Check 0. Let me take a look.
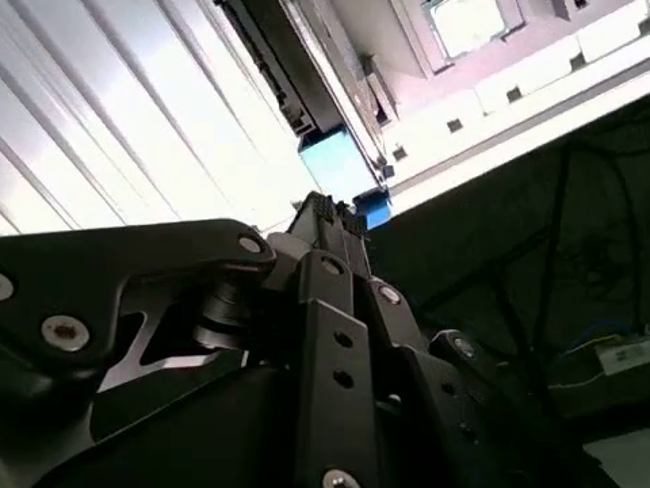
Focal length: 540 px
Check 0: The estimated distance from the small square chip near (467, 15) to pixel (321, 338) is 273 millimeters.
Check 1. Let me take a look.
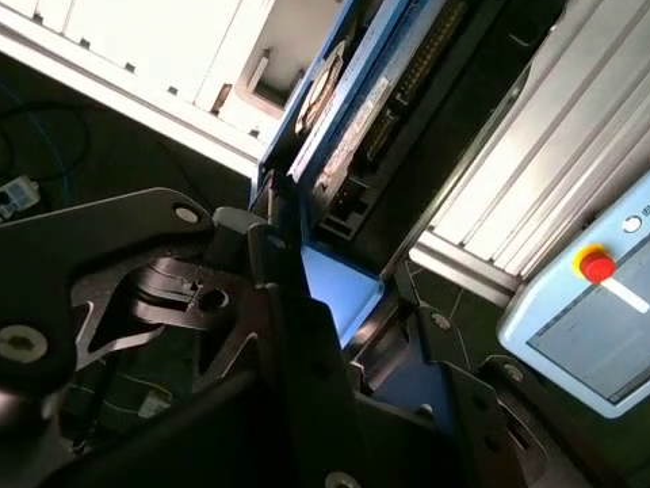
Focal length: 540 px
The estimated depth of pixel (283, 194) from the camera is 146 millimeters.
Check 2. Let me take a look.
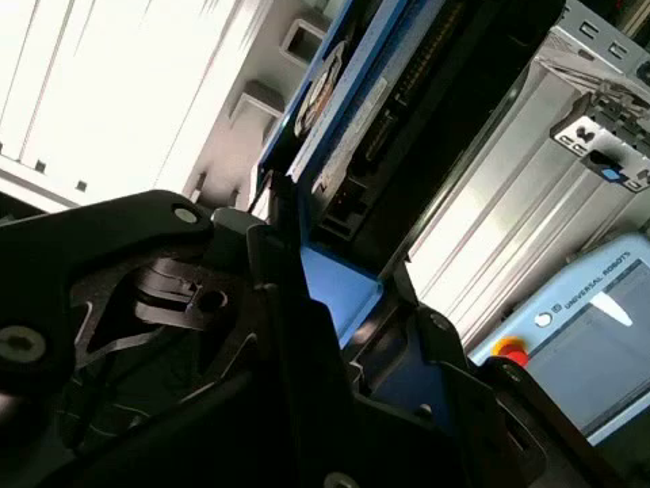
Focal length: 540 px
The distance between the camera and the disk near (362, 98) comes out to 137 millimeters.
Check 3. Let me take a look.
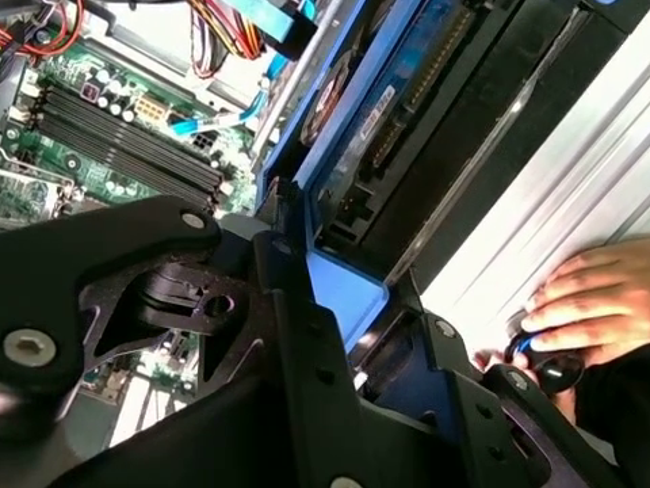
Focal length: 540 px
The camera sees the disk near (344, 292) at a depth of 136 millimeters.
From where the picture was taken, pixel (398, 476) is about 78 millimeters away.
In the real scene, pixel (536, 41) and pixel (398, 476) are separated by 97 millimeters, point to point.
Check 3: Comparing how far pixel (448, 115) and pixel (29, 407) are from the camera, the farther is pixel (448, 115).
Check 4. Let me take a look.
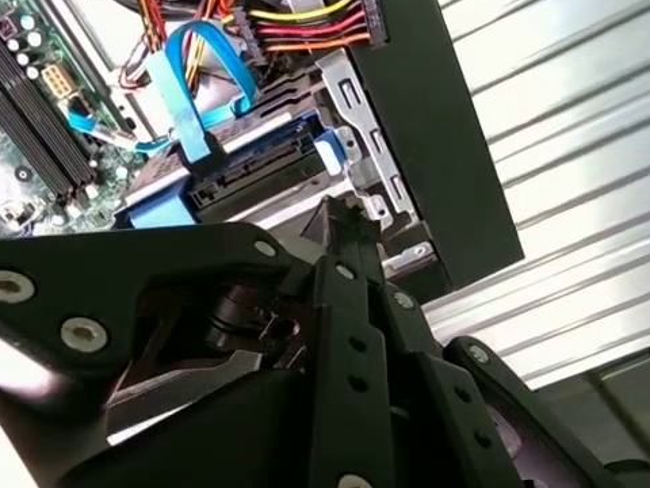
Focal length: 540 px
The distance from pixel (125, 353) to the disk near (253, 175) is 183 millimeters.
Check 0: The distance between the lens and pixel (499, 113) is 355 millimeters.
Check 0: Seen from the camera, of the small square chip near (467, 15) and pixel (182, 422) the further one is the small square chip near (467, 15).
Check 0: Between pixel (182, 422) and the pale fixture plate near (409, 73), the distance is 302 millimeters.
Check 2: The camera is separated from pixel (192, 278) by 104 millimeters.
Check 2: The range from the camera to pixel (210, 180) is 501 millimeters.
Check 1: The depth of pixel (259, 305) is 94 millimeters.
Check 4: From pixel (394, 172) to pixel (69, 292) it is 178 millimeters.
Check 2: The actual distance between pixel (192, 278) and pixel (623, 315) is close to 589 millimeters.
